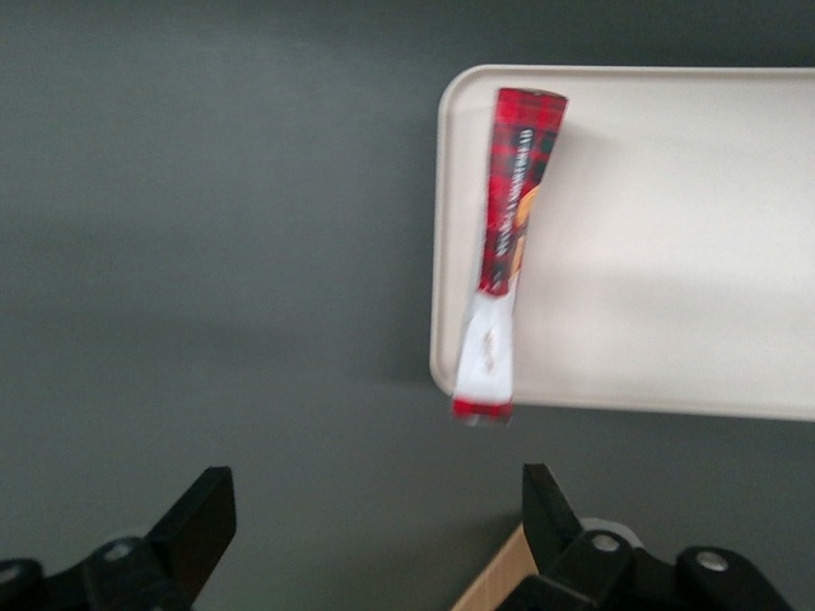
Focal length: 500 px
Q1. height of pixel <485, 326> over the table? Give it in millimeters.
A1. 102

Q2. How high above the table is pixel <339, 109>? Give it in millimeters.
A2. 0

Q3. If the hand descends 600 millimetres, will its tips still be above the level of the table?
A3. no

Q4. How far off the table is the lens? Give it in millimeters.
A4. 397

